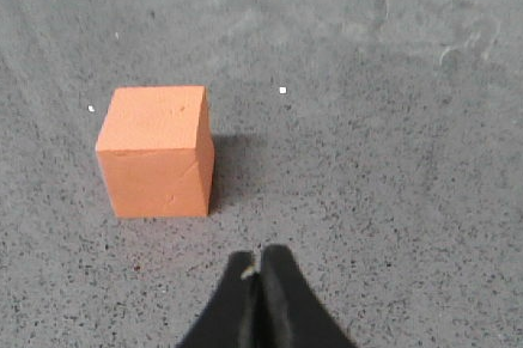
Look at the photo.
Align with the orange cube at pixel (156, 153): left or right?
With respect to the fingers, the orange cube at pixel (156, 153) is located on the left.
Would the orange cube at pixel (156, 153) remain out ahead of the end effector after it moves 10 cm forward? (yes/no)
yes
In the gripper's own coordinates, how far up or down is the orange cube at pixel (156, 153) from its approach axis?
The up/down offset of the orange cube at pixel (156, 153) from the tool axis, in the gripper's frame, is 6.2 cm down.
